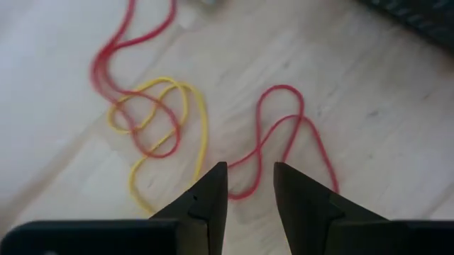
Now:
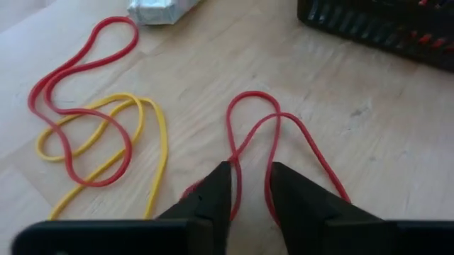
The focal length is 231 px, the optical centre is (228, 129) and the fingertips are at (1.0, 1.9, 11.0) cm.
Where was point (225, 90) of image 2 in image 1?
[259, 77]
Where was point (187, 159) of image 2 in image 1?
[223, 140]
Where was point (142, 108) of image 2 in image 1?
[184, 92]
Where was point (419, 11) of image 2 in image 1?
out of view
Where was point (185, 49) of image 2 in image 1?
[223, 25]
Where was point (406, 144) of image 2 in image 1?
[409, 145]
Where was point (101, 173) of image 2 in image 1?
[159, 146]
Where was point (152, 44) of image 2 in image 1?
[190, 15]
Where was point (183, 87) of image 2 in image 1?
[220, 71]
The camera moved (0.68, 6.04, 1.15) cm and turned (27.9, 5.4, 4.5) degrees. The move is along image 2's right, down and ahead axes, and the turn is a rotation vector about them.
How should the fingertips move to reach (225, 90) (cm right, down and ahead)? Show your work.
In image 1: (259, 77)
Lens distortion: small
Corrected for the turn = (259, 77) rotated by (-27.9, -5.4, -4.5) degrees = (237, 190)
Shift in y = 190 − 90 = 100 px
Pixels from centre = 190 − 129 = 61 px
Depth = (focal length × move down − pixels from centre × move ahead) / shift = (231 × 6.04 − 61 × 1.15) / 100 = (1395.24 − 70.15) / 100 = 1325.09 / 100 = 13.3 cm
Right of the camera = (x − centre x) × depth / focal length = (225 − 228) × 13.3 / 231 = -0.2 cm
Down from the camera = (y − centre y) × depth / focal length = (90 − 129) × 13.3 / 231 = -2.2 cm
Offset = (right, down, depth) − fingertips = (-0.2, -2.2, 13.3) − (1.0, 1.9, 11.0) = (-1.2, -4.1, 2.3) cm
Between the fingers? no
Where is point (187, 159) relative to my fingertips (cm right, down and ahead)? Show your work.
In image 1: (223, 140)
Lens distortion: small
Corrected for the turn = (223, 140) rotated by (-27.9, -5.4, -4.5) degrees = (204, 268)
Shift in y = 268 − 159 = 109 px
Pixels from centre = 268 − 129 = 139 px
Depth = (focal length × move down − pixels from centre × move ahead) / shift = (231 × 6.04 − 139 × 1.15) / 109 = (1395.24 − 159.85) / 109 = 1235.39 / 109 = 11.3 cm
Right of the camera = (x − centre x) × depth / focal length = (187 − 228) × 11.3 / 231 = -2.0 cm
Down from the camera = (y − centre y) × depth / focal length = (159 − 129) × 11.3 / 231 = 1.5 cm
Offset = (right, down, depth) − fingertips = (-2.0, 1.5, 11.3) − (1.0, 1.9, 11.0) = (-3.0, -0.4, 0.3) cm
Between the fingers? maybe
